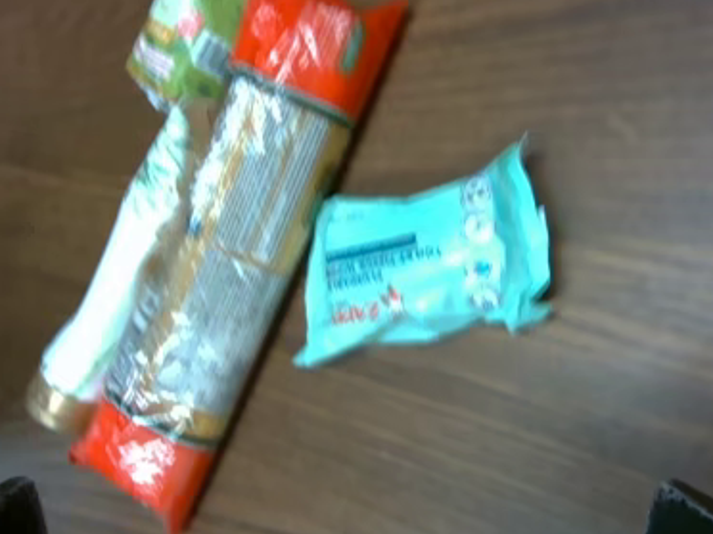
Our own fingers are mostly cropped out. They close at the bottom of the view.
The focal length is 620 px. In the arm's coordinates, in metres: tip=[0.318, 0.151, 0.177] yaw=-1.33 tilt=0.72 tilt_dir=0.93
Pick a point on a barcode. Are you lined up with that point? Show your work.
Barcode: pixel (213, 52)
Where the gripper would land if it went straight down: (561, 413)
Error right in the image ~ -0.170 m
Error up in the image ~ 0.185 m
Image right, in the arm's axes = (cos(yaw), sin(yaw)) = (cos(-1.33), sin(-1.33)) = (0.238, -0.971)
Image up, in the arm's axes = (-sin(yaw), cos(yaw)) = (0.971, 0.238)
Move = error right * image right + error up * image up = -0.170 * (0.238, -0.971) + 0.185 * (0.971, 0.238) = (0.139, 0.209) m
Target = tip + move = (0.318, 0.151) + (0.139, 0.209) = (0.457, 0.360) m
Length of the move = sqrt(0.139**2 + 0.209**2) = 0.251 m
Lined up (within 0.02 m)? 0.251 >= 0.02, so no
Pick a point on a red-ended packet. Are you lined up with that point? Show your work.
Red-ended packet: pixel (315, 46)
Where the gripper would land if it went straight down: (561, 413)
Error right in the image ~ -0.097 m
Error up in the image ~ 0.165 m
Image right, in the arm's axes = (cos(yaw), sin(yaw)) = (cos(-1.33), sin(-1.33)) = (0.238, -0.971)
Image up, in the arm's axes = (-sin(yaw), cos(yaw)) = (0.971, 0.238)
Move = error right * image right + error up * image up = -0.097 * (0.238, -0.971) + 0.165 * (0.971, 0.238) = (0.137, 0.133) m
Target = tip + move = (0.318, 0.151) + (0.137, 0.133) = (0.455, 0.284) m
Length of the move = sqrt(0.137**2 + 0.133**2) = 0.191 m
Lined up (within 0.02 m)? 0.191 >= 0.02, so no
